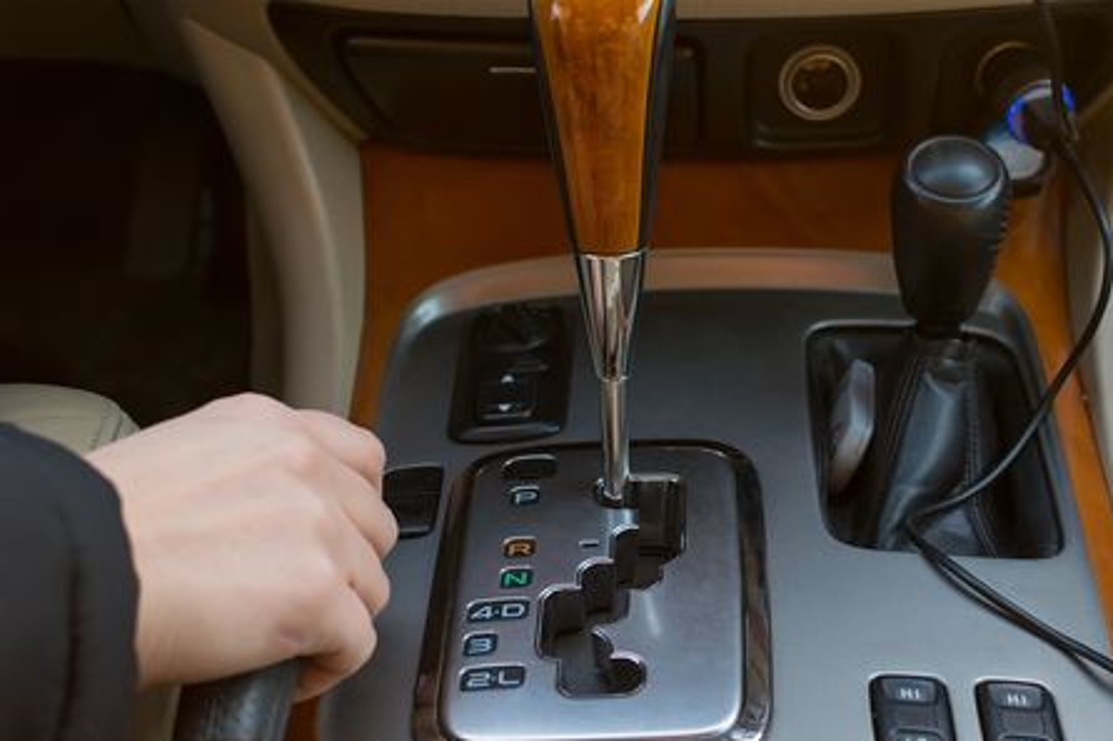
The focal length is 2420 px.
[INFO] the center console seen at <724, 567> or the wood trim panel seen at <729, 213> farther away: wood trim panel
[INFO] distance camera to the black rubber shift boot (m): 0.860
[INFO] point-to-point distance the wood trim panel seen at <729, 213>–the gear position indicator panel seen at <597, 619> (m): 0.207
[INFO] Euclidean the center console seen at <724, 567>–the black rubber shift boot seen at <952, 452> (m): 0.100
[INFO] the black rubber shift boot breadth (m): 0.082
